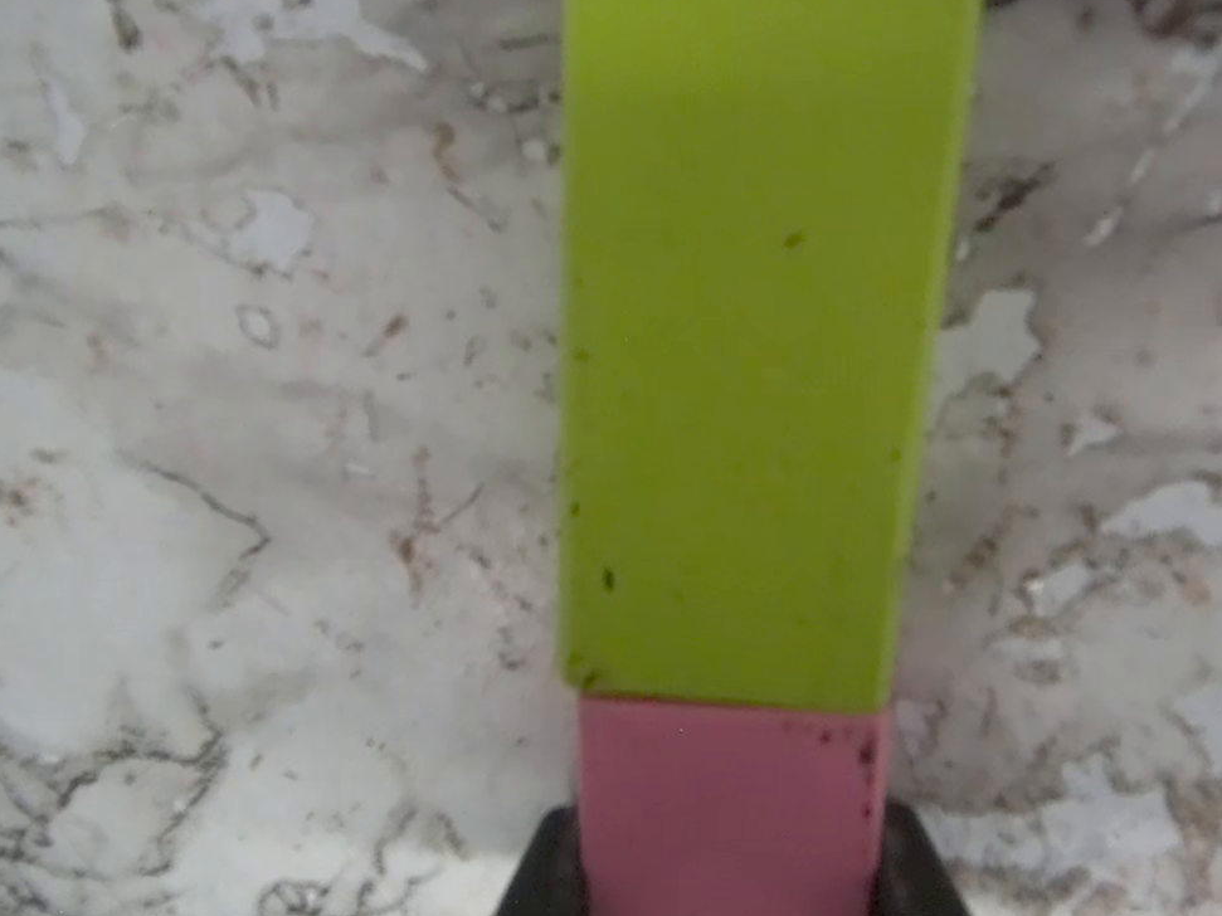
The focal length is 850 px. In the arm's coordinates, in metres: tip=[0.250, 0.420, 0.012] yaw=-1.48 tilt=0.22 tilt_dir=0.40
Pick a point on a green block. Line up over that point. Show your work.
Green block: at (772, 43)
Going straight down, the gripper lands at: (712, 863)
Gap right in the image ≈ 0.005 m
Gap up in the image ≈ 0.080 m
Image right, in the arm's axes = (cos(yaw), sin(yaw)) = (cos(-1.48), sin(-1.48)) = (0.091, -0.996)
Image up, in the arm's axes = (-sin(yaw), cos(yaw)) = (0.996, 0.091)
Move = gap right · image right + gap up · image up = 0.005 · (0.091, -0.996) + 0.080 · (0.996, 0.091) = (0.080, 0.002) m
Target = tip + move = (0.250, 0.420) + (0.080, 0.002) = (0.330, 0.422) m
Length of the move = √(0.080² + 0.002²) = 0.080 m
Lined up before moving (within 0.02 m)? 0.080 ≥ 0.02, so no
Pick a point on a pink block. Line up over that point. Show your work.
Pink block: at (730, 813)
Going straight down, the gripper lands at: (712, 863)
Gap right in the image ≈ 0.003 m
Gap up in the image ≈ 0.018 m
Image right, in the arm's axes = (cos(yaw), sin(yaw)) = (cos(-1.48), sin(-1.48)) = (0.091, -0.996)
Image up, in the arm's axes = (-sin(yaw), cos(yaw)) = (0.996, 0.091)
Move = gap right · image right + gap up · image up = 0.003 · (0.091, -0.996) + 0.018 · (0.996, 0.091) = (0.018, -0.001) m
Target = tip + move = (0.250, 0.420) + (0.018, -0.001) = (0.268, 0.419) m
Length of the move = √(0.018² + (-0.001)²) = 0.018 m
Lined up before moving (within 0.02 m)? 0.018 < 0.02, so yes
